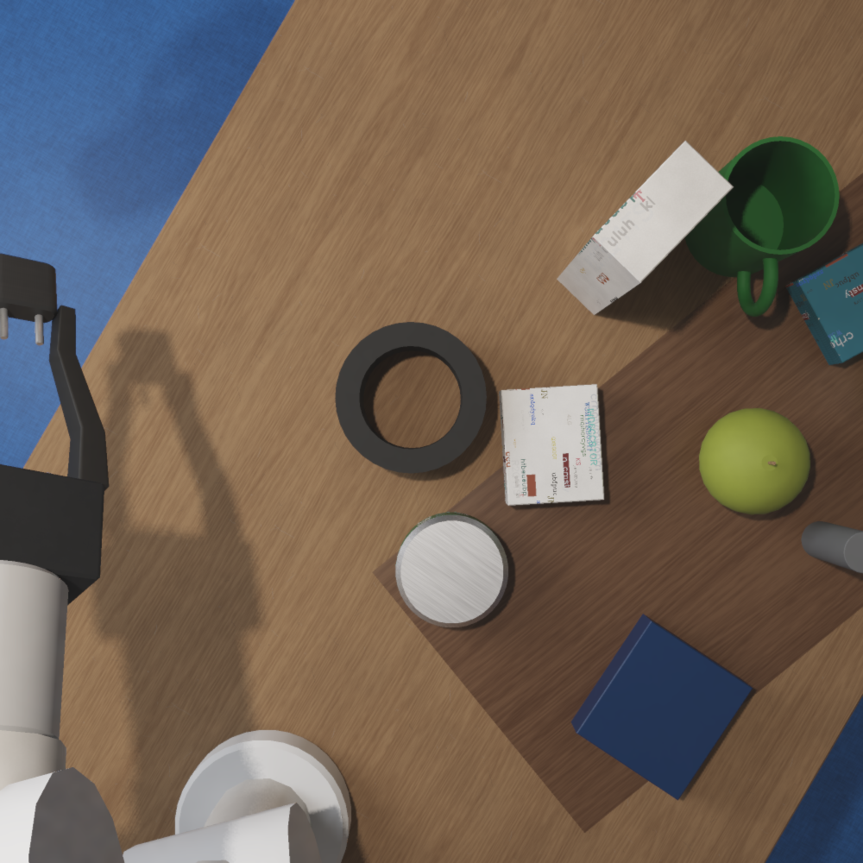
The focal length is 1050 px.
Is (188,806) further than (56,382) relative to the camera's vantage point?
Yes

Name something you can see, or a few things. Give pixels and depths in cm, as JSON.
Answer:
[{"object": "mug", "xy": [767, 213], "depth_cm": 81.7}]

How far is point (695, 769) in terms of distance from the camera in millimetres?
791

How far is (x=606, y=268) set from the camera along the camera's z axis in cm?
67.6

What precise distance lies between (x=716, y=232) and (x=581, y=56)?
191mm

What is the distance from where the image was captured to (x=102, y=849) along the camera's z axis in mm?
463

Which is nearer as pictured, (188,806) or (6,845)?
(6,845)

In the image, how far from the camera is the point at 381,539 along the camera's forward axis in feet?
2.698

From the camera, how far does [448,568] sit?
0.787 metres

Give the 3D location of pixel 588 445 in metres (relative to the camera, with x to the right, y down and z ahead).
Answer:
(0.118, 0.011, 0.791)

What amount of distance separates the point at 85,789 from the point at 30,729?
36 millimetres

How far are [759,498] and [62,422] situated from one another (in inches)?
20.93

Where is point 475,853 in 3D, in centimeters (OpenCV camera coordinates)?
(3.5, 33.1, 82.3)

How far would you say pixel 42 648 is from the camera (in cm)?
47.3

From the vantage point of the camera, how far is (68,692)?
82.3cm

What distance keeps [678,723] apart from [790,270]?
359 mm

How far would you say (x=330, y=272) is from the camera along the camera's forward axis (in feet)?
2.696

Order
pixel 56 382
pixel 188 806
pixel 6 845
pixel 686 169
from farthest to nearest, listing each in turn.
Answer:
pixel 188 806, pixel 686 169, pixel 56 382, pixel 6 845
